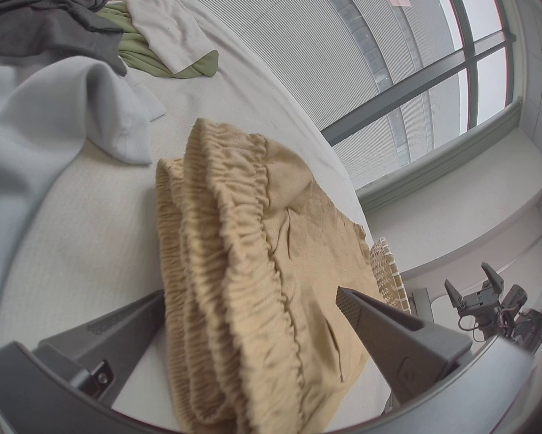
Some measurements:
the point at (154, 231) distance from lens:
8 centimeters.
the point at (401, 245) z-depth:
161 centimeters.
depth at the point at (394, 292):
40 centimeters.
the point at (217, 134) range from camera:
6 centimeters.
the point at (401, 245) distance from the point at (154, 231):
211 centimeters.
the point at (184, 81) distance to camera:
14 centimeters.
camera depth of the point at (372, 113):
108 centimeters.
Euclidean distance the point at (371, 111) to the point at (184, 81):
143 centimeters.
